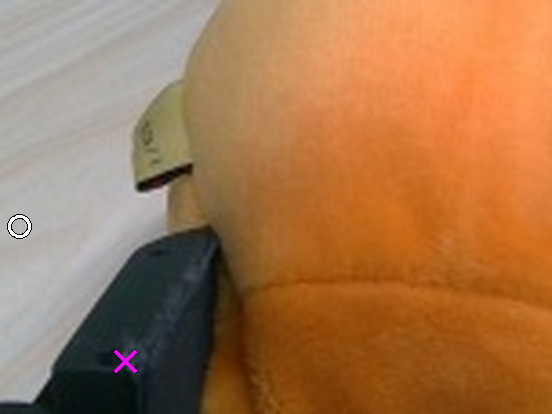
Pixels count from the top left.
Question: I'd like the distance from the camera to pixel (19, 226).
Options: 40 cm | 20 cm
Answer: 20 cm

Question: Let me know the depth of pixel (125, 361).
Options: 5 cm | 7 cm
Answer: 7 cm

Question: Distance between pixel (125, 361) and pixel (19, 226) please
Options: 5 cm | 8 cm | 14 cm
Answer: 14 cm

